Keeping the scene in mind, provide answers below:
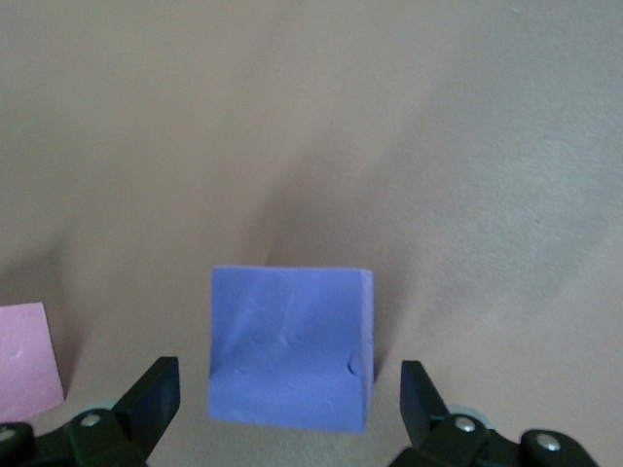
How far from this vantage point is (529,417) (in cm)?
17.1

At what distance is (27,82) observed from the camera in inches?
10.01

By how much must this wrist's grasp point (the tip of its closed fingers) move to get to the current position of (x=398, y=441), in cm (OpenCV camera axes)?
(5.1, 3.7, 1.9)

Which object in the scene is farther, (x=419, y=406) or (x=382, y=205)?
(x=382, y=205)

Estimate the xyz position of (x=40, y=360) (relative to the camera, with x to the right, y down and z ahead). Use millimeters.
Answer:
(-163, 73, 222)

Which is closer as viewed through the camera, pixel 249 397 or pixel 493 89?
pixel 249 397

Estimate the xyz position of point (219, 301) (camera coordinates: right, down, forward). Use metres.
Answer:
(-0.037, 0.025, 0.147)

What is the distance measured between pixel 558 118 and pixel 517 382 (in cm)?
12.7

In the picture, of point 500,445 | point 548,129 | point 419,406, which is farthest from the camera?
point 548,129

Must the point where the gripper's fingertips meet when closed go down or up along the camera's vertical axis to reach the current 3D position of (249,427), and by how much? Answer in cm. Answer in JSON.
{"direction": "down", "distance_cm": 3.9}

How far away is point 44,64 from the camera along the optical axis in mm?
252

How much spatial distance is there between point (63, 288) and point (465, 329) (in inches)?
9.27

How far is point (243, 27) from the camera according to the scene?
221 mm

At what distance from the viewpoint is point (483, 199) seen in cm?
18.4

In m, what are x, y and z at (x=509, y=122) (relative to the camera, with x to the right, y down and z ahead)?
(0.096, -0.057, 0.184)

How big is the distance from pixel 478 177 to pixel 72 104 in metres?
0.25

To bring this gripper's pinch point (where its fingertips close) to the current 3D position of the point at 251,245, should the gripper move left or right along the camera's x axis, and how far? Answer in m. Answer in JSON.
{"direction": "left", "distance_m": 0.024}

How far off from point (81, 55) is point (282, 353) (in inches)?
9.47

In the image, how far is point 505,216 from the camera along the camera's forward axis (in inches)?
7.11

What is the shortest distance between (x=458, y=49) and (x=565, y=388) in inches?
6.75

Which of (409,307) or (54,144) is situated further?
(54,144)

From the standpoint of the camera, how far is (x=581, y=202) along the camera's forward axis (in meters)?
0.17

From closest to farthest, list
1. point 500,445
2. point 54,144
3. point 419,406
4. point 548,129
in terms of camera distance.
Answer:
point 500,445, point 419,406, point 548,129, point 54,144

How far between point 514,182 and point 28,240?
11.43 inches

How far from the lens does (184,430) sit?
0.683 feet

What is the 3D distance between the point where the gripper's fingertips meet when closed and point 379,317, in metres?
0.05

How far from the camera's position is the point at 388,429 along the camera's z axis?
0.18 meters
